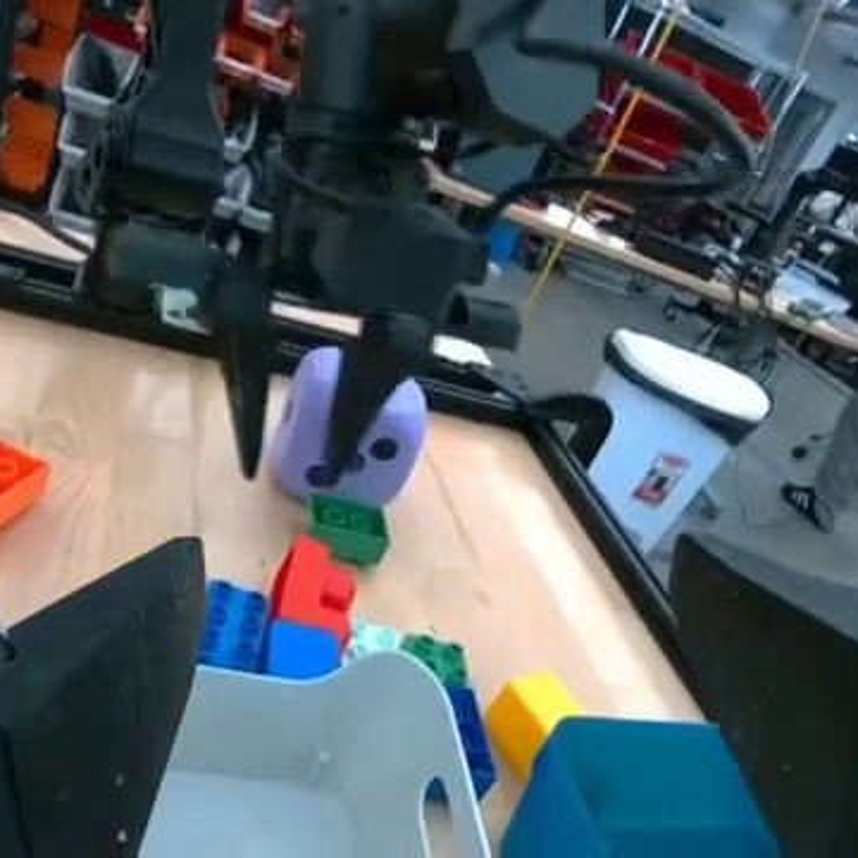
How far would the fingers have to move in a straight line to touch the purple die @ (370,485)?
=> 364 millimeters
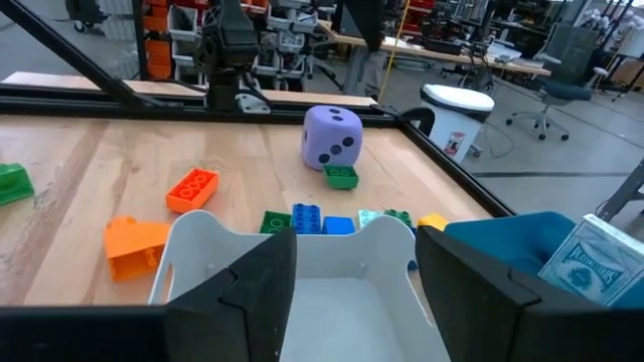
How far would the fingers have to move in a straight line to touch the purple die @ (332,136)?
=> 367 millimeters
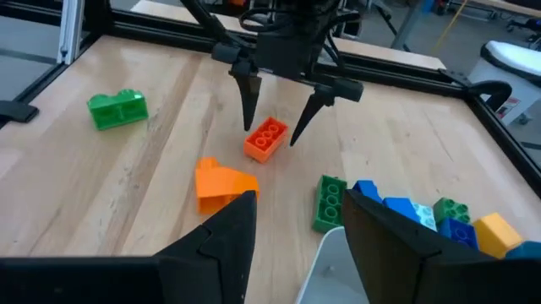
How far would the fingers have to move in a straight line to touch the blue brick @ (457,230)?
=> 287 millimeters
